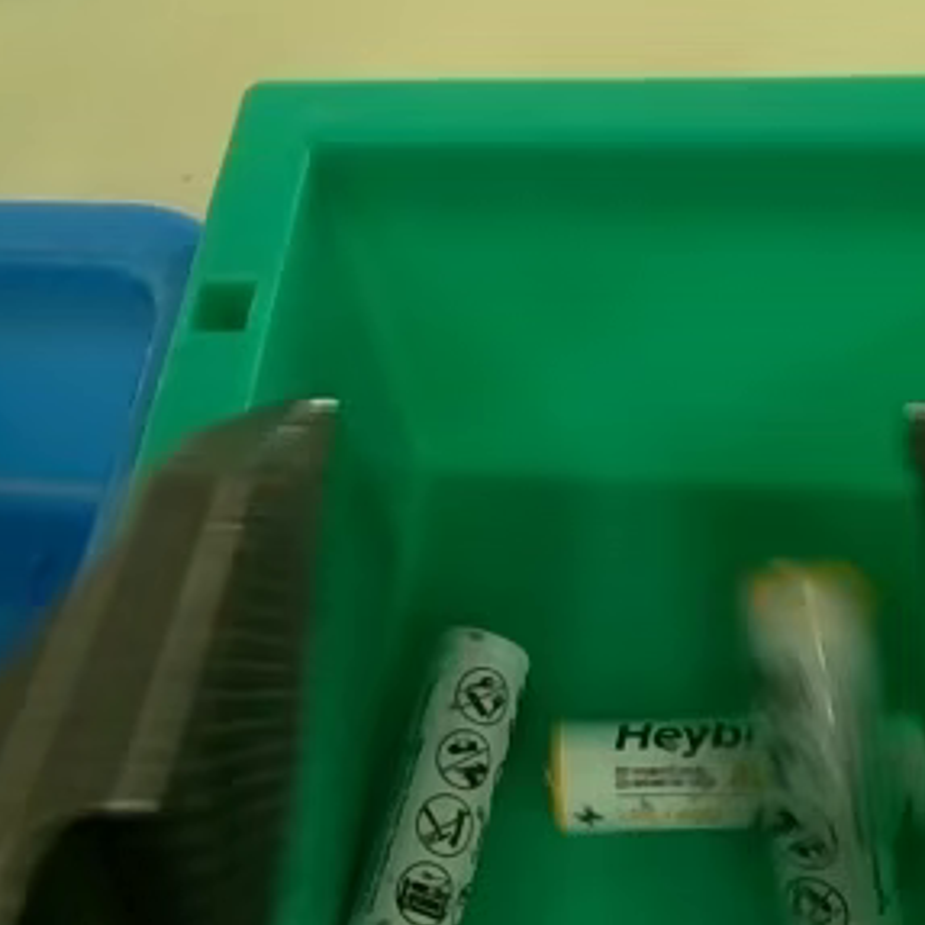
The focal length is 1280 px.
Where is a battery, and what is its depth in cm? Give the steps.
Position in the image: (414, 897)
Edge pixels: (395, 806), (485, 831)
Size in the image = √((485 − 395)² + (831 − 806)²) = 93 px
Real size ≈ 1.3 cm
Depth = focal length × real size / size in the image = 1280 × 1.3 / 93 = 17.9 cm
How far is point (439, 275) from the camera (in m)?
0.169
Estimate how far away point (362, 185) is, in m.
0.156
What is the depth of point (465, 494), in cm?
20.4
